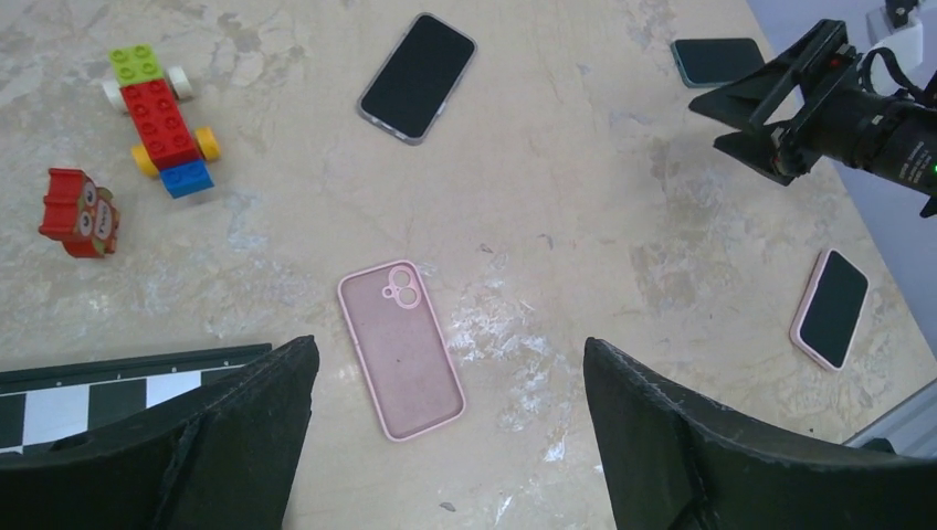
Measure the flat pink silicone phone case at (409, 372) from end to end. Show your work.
Physical size ≈ 15.5 cm
Edge pixels: (374, 267), (429, 431)
Size in pixels = √((429 - 374)² + (431 - 267)²) = 173 px
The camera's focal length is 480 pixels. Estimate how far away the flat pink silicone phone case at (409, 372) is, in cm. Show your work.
Depth = focal length × physical size / size in pixels = 480 × 15.5 / 173 = 43.0 cm
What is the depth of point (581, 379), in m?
0.470
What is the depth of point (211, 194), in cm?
41.3
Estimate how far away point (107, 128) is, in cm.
40.2
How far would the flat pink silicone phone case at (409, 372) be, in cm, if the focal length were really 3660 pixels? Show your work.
Depth = focal length × physical size / size in pixels = 3660 × 15.5 / 173 = 327.9 cm
